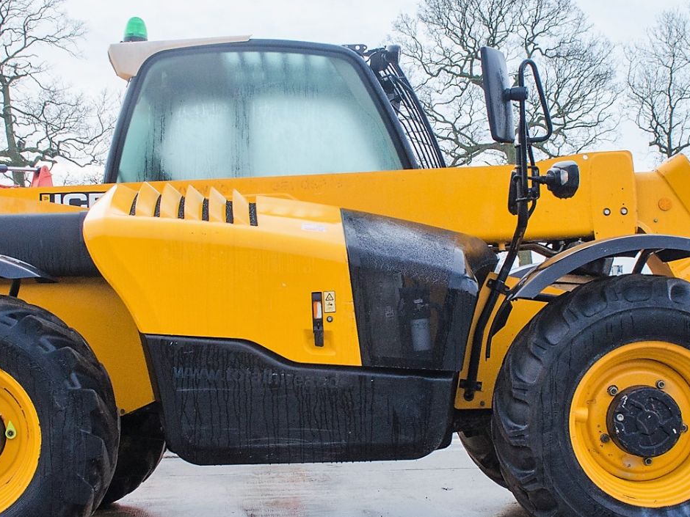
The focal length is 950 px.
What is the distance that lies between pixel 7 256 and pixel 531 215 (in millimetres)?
2132

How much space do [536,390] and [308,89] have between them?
1.77m

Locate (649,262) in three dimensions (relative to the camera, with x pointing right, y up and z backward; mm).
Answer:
(1396, -17, -4313)

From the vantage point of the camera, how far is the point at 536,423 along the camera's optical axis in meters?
3.50

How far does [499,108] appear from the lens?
344 centimetres

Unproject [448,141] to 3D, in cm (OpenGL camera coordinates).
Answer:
(275, 310, -2517)

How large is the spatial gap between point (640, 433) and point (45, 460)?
221 centimetres

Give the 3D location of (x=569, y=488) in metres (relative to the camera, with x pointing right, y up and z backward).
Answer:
(0.83, -0.85, -3.47)

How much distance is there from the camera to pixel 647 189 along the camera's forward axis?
430 cm

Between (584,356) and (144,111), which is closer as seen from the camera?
(584,356)

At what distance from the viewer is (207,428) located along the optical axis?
3509 millimetres

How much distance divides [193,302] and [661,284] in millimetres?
1814

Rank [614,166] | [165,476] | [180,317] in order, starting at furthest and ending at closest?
1. [165,476]
2. [614,166]
3. [180,317]

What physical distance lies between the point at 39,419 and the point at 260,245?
103cm

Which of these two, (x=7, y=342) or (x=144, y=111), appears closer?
(x=7, y=342)

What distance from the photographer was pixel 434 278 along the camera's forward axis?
3616 millimetres

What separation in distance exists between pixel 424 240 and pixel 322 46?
3.97ft

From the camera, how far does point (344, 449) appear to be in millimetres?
3567

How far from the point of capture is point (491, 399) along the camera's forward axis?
4.01 metres

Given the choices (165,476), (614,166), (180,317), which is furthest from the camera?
(165,476)

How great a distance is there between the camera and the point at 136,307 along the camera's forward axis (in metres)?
3.47

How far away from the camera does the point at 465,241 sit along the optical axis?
153 inches

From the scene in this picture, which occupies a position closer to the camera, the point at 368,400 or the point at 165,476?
the point at 368,400
